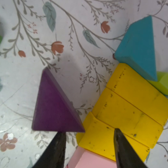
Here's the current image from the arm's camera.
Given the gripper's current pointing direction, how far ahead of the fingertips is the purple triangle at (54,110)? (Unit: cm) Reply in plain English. The along-axis distance from the fingertips to the purple triangle at (54,110) works out to 0.6 centimetres.
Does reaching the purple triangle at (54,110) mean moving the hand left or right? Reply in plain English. With respect to the fingers, the purple triangle at (54,110) is located on the left.
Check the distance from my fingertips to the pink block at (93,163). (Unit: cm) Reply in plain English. The pink block at (93,163) is located 4.1 centimetres from the end effector's fingertips.
